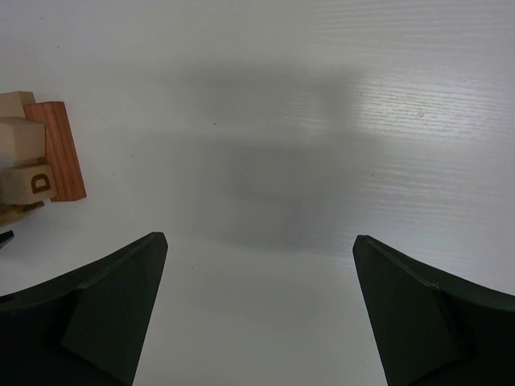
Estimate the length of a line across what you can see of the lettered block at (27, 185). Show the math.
Actual span ≈ 3.1 cm
Edges: (25, 166), (29, 203)
Span in pixels = √((29 − 25)² + (203 − 166)²) = 37 px
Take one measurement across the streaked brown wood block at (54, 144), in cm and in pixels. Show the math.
Actual span ≈ 8.8 cm
Edges: (43, 103), (70, 200)
Span in pixels = √((70 − 43)² + (200 − 103)²) = 101 px
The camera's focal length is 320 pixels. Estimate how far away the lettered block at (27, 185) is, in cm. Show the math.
Distance = focal length × actual span / span in pixels = 320 × 3.1 / 37 = 26.8 cm
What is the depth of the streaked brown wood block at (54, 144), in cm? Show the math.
Distance = focal length × actual span / span in pixels = 320 × 8.8 / 101 = 27.9 cm
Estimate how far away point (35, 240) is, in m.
0.33
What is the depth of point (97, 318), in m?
0.09
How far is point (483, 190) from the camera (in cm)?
22.4
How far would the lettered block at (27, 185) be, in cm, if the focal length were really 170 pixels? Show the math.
Distance = focal length × actual span / span in pixels = 170 × 3.1 / 37 = 14.2 cm
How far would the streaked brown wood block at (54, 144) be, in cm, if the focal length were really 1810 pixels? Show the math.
Distance = focal length × actual span / span in pixels = 1810 × 8.8 / 101 = 157.7 cm
